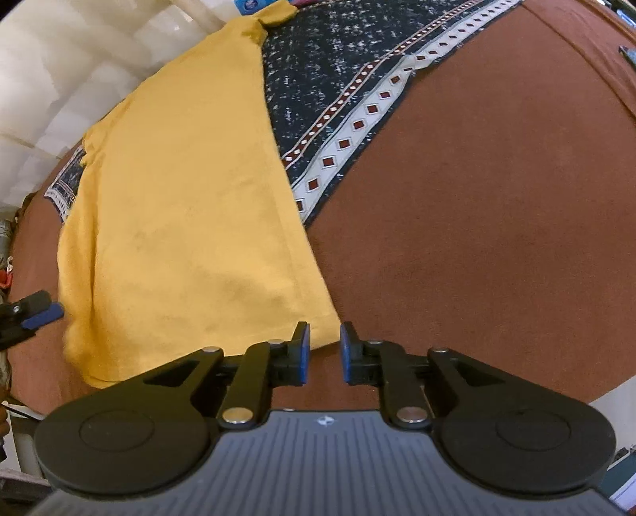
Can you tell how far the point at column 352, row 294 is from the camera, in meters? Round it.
~0.18 m
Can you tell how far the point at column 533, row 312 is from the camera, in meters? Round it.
~0.14 m
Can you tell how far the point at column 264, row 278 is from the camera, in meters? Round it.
~0.20 m
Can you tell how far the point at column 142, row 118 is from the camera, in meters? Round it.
~0.34 m
